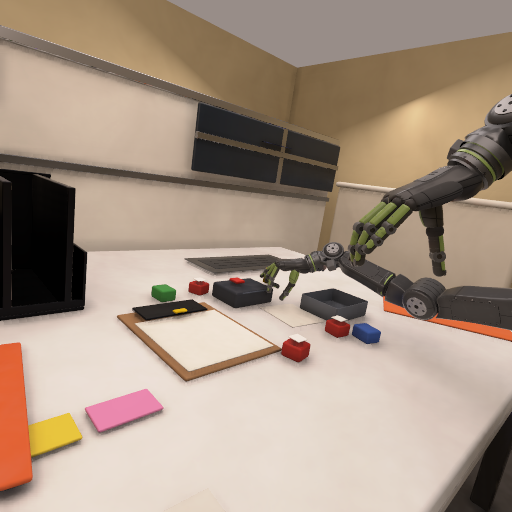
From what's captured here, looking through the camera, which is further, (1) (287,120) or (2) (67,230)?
(1) (287,120)

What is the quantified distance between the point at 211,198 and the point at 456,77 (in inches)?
72.37

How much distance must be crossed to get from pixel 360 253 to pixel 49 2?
2403mm

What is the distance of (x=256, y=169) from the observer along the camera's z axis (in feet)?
6.334

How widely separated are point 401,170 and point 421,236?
57.7cm

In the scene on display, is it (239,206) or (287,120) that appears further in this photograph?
(287,120)

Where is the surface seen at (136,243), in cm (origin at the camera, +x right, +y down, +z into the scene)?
(-55.8, -5.8, 164.0)

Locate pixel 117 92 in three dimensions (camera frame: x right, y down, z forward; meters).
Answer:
(-0.561, -0.662, 1.423)

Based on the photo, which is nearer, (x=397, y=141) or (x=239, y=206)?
(x=239, y=206)

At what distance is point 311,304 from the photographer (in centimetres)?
108.9

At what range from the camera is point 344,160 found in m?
2.944

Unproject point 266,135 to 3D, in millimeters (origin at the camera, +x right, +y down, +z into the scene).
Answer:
(57, -658, 1918)

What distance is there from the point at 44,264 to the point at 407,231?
2.152 meters

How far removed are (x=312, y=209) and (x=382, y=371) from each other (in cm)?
177.2

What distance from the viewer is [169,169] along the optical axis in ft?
5.444

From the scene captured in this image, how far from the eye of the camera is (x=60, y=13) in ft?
6.504

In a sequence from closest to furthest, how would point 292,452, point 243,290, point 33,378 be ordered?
point 292,452 → point 33,378 → point 243,290

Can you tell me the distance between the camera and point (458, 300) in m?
0.822

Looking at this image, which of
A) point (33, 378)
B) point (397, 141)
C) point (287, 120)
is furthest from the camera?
point (287, 120)

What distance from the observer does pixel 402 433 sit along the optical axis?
1.932ft

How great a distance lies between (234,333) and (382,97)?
252.4 cm

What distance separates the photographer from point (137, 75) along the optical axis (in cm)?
143.9

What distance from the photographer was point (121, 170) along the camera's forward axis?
1.491 metres
